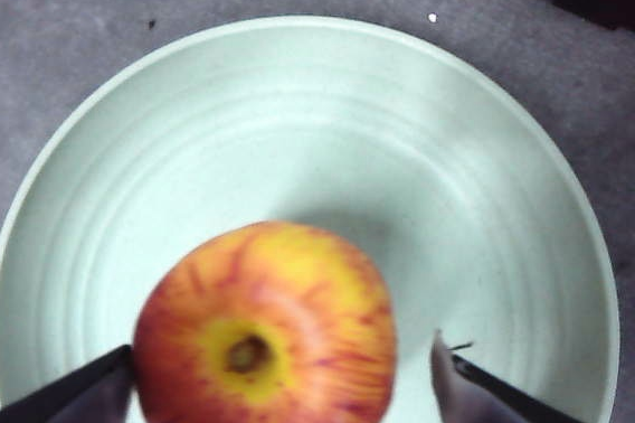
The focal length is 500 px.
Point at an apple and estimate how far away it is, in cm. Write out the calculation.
Pixel: (266, 336)
Opposite edges: (137, 386), (395, 330)
Span in the image = sqrt((395 - 137)^2 + (386 - 330)^2) = 264 px
Physical span ≈ 6.0 cm
Distance from the camera = focal length * physical span / span in the image = 500 * 6.0 / 264 = 11.4 cm
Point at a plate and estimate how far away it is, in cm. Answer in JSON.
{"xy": [348, 128], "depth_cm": 18.0}
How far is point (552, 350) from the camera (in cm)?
16.2
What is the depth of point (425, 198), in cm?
17.7
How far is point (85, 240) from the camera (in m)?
0.183
